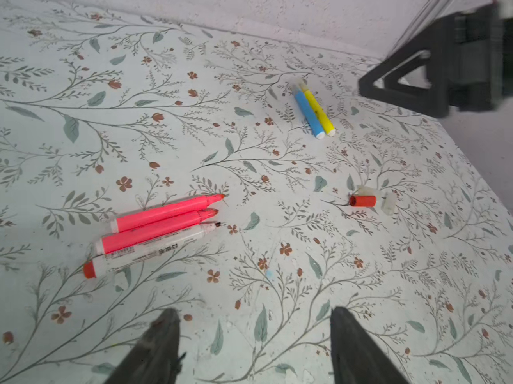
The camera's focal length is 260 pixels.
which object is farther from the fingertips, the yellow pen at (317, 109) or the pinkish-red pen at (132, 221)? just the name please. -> yellow pen
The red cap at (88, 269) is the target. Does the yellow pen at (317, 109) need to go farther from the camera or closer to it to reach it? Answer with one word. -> closer
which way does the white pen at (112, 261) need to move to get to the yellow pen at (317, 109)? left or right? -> right
